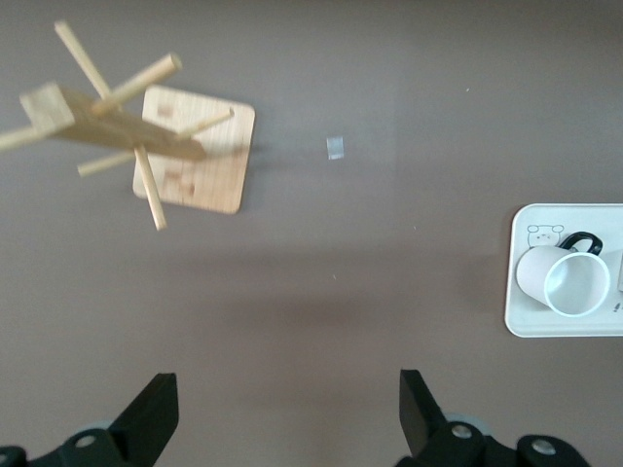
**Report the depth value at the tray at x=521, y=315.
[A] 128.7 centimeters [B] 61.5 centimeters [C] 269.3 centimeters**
[B] 61.5 centimeters

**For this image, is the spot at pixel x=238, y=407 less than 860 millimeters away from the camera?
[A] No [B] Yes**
[B] Yes

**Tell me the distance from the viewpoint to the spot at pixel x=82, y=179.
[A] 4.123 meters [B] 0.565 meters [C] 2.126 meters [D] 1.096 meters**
[B] 0.565 meters

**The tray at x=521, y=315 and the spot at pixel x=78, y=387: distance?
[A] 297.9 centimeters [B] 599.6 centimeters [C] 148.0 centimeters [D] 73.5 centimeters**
[D] 73.5 centimeters

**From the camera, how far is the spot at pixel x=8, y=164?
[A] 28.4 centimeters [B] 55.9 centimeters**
[B] 55.9 centimeters

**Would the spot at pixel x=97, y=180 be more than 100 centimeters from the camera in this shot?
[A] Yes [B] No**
[B] No

